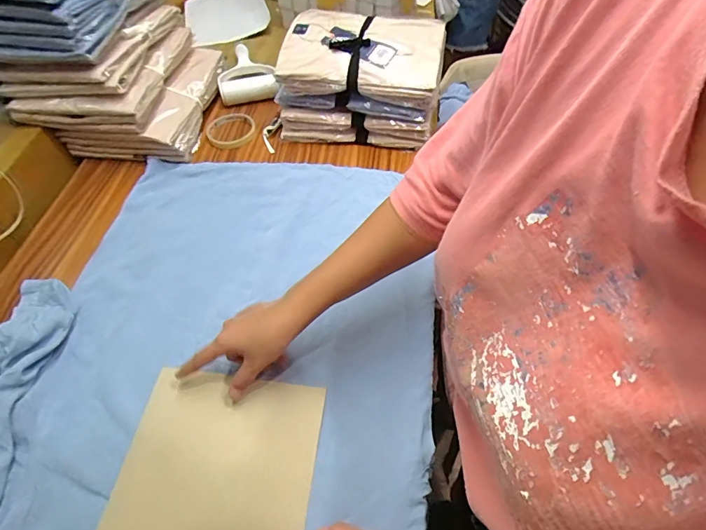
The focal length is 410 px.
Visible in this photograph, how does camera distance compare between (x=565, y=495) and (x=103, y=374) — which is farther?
(x=103, y=374)

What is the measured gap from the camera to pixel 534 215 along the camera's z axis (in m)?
0.225

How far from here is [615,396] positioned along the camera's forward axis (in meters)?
0.179

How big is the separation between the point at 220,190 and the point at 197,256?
131 millimetres

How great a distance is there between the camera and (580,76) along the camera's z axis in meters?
0.199

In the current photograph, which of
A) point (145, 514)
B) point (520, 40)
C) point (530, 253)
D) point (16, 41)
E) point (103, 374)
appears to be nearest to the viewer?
point (530, 253)

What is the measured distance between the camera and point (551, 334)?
223 millimetres

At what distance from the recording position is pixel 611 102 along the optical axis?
0.184 meters

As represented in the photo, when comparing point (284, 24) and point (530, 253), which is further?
point (284, 24)

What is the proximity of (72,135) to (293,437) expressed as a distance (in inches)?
24.07

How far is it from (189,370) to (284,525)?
0.616 ft

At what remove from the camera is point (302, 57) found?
649 millimetres

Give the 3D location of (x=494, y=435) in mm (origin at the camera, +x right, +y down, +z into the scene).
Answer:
(85, 102, 245)

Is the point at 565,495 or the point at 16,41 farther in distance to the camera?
the point at 16,41

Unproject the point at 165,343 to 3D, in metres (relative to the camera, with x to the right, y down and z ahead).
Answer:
(-0.242, 0.101, 0.522)

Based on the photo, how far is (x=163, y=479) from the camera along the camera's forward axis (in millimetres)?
421

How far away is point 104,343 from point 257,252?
22.6 cm

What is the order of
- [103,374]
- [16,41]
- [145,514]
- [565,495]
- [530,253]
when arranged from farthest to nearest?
[16,41] > [103,374] > [145,514] > [530,253] > [565,495]

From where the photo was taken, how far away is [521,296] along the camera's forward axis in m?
0.241

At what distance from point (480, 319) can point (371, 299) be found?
0.275 metres

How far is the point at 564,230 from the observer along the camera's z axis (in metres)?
0.211

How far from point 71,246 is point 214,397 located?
36.0cm

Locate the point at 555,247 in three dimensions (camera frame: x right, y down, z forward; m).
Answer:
(0.109, -0.009, 0.217)
